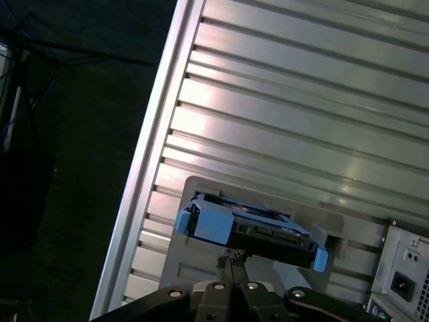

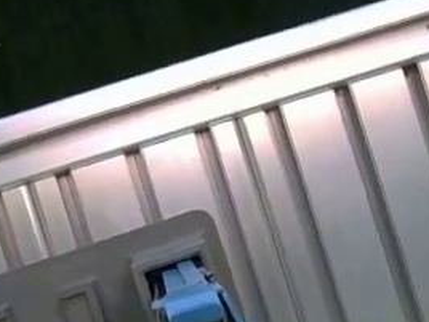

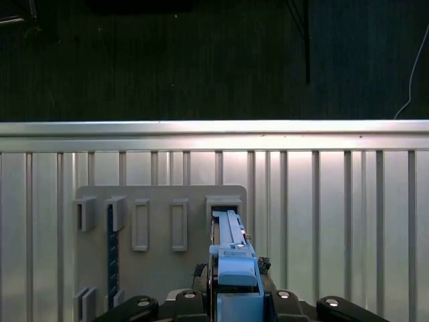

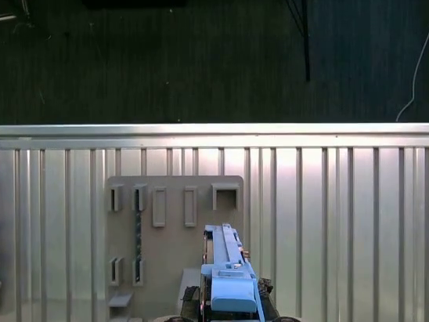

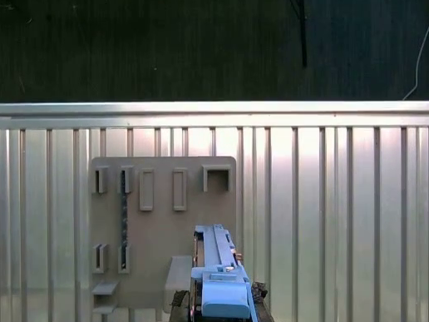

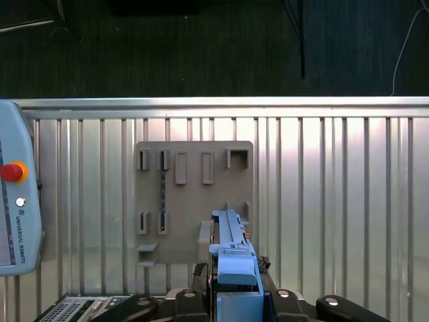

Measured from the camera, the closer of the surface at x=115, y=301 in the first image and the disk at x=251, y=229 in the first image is the disk at x=251, y=229 in the first image.
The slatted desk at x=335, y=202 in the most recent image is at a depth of 0.475 metres.
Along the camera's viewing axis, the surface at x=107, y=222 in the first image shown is 1.169 metres out.
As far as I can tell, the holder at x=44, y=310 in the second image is 0.325 metres from the camera.
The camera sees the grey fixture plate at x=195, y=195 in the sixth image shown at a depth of 0.464 metres.
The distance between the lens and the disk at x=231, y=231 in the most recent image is 0.184 metres.
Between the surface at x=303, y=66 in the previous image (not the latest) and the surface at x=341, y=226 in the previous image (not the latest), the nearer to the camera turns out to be the surface at x=341, y=226 in the previous image (not the latest).
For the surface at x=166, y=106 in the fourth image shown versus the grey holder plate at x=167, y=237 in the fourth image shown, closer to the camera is the grey holder plate at x=167, y=237 in the fourth image shown.
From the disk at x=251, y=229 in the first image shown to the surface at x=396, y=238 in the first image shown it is 0.252 metres.
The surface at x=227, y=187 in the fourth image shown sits 0.434 metres from the camera.
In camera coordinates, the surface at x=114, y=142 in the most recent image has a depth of 0.475 metres.
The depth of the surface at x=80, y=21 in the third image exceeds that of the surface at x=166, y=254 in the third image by 0.820 metres.
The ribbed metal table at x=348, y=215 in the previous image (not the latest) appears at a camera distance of 0.483 metres.
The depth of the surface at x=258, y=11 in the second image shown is 1.170 metres.
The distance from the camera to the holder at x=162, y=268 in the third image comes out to 0.315 metres.
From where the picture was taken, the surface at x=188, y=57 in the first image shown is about 0.361 metres away.
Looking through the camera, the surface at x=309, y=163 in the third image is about 0.326 metres away.
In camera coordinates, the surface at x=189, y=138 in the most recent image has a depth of 0.475 metres.
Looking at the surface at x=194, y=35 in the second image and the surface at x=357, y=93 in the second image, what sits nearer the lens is the surface at x=357, y=93 in the second image.
